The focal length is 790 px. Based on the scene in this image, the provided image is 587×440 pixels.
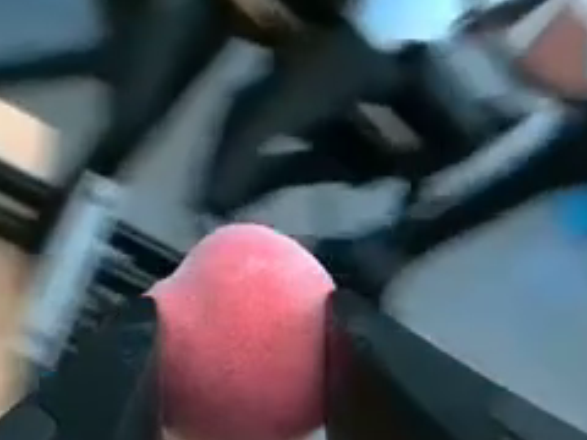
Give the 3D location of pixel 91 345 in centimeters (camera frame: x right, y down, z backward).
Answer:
(-2.2, 1.4, -8.6)

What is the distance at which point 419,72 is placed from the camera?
0.28 meters

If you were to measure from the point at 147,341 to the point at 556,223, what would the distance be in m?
5.64

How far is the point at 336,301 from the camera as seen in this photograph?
10.5 centimetres

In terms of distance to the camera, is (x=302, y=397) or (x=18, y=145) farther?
(x=18, y=145)

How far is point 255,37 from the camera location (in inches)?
10.88

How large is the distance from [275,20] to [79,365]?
0.667 ft

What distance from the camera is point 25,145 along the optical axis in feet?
2.40

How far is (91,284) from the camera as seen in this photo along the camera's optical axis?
70.5cm

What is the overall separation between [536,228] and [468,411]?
5223mm

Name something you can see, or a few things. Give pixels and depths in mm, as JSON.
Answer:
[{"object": "pink round fruit", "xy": [243, 345], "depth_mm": 101}]

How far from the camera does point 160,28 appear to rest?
218 mm

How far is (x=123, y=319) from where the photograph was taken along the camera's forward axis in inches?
3.76

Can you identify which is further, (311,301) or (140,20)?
(140,20)

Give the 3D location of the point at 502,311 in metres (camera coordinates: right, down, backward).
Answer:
(0.923, 0.412, -3.804)

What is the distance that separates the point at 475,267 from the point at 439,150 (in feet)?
12.21

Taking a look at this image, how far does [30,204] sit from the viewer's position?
670 millimetres
